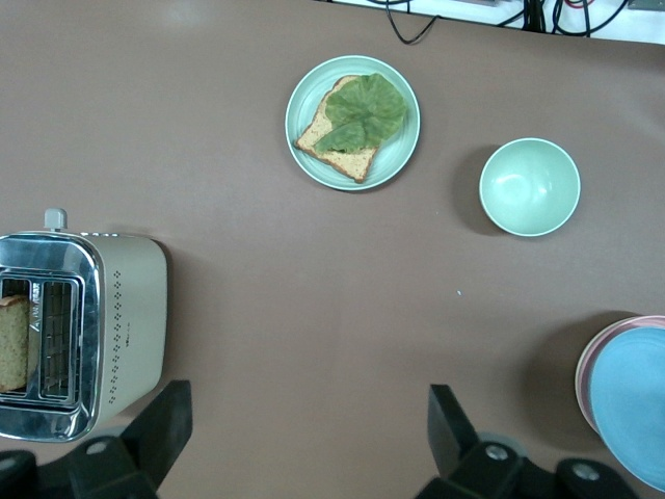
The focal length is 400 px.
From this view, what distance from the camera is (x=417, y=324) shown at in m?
0.614

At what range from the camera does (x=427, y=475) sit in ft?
2.015

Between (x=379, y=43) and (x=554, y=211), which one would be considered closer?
(x=554, y=211)

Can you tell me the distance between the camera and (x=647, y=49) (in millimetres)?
582

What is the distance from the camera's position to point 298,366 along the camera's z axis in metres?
0.628

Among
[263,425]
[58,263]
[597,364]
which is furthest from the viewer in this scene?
[263,425]

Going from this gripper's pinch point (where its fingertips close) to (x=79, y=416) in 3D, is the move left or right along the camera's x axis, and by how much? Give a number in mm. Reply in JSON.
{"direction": "left", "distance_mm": 297}

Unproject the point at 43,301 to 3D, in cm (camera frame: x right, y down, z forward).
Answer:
(-34.9, 5.7, 47.6)

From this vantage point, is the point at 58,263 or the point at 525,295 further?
the point at 525,295

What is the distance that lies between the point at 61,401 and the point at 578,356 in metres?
0.700

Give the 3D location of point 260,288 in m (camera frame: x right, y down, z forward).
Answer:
(-0.118, 0.054, 0.631)

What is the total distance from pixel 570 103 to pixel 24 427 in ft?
2.777

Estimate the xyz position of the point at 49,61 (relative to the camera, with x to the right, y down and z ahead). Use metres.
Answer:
(-0.464, -0.311, 0.647)

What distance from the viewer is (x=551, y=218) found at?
1.868ft

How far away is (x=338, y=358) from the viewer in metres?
0.623

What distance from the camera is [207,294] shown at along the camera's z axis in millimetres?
638

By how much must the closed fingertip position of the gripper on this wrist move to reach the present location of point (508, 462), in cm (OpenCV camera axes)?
(5.4, -0.9, -6.2)

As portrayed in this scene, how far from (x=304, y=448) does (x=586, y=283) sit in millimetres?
497

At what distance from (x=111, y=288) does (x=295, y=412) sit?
32.7 centimetres

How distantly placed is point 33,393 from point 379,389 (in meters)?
0.454

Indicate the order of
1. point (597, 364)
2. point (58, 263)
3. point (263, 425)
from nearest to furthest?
point (58, 263), point (597, 364), point (263, 425)

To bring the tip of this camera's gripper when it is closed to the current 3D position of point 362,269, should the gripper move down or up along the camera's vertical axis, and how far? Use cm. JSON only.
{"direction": "up", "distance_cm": 3.8}

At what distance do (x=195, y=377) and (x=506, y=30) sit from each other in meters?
0.717

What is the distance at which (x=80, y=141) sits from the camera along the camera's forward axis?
0.647 m

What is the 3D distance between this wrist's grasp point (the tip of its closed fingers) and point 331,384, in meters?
0.481

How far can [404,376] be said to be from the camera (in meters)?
0.616
